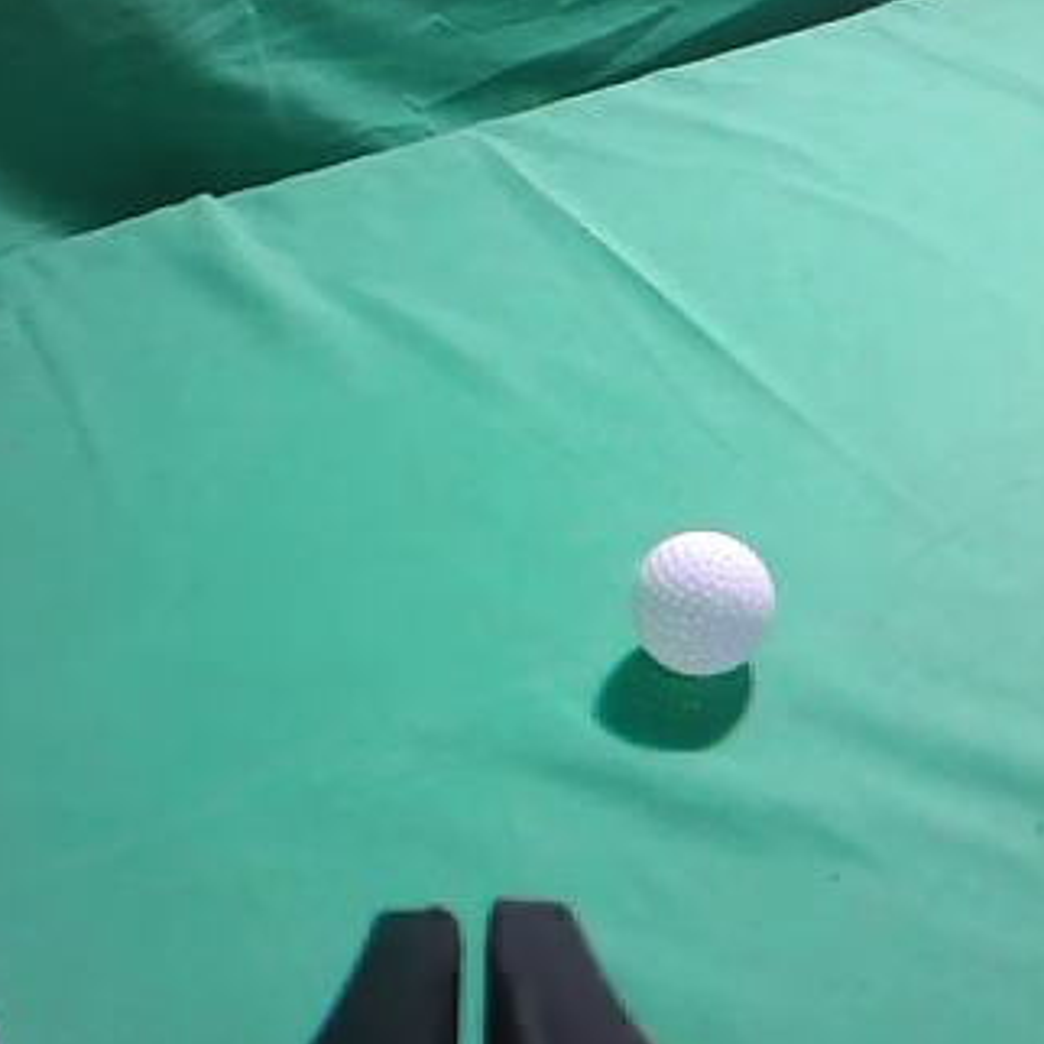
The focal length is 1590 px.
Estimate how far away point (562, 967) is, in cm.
10.5
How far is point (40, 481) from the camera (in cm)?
56.7
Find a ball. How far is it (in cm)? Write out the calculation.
Location: (705, 588)
Edges: (706, 533), (706, 676)
Size in the image = 676 - 533 = 143 px
Physical size ≈ 3.9 cm
Distance from the camera = focal length * physical size / size in the image = 1590 * 3.9 / 143 = 43.4 cm
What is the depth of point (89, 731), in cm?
46.4
